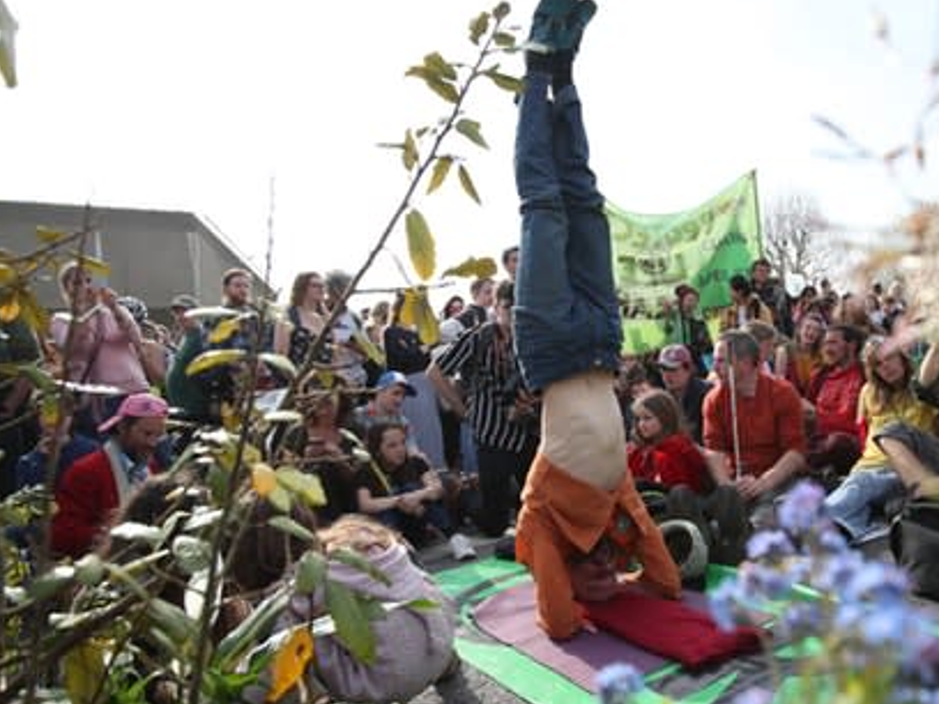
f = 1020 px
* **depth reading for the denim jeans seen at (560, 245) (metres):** 2.68
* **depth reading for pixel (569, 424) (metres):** 2.75
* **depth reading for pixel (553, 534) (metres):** 2.82
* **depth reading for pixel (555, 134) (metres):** 2.73
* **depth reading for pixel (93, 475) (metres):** 2.80
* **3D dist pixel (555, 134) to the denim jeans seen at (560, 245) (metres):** 0.31
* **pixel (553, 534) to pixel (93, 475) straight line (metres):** 1.28
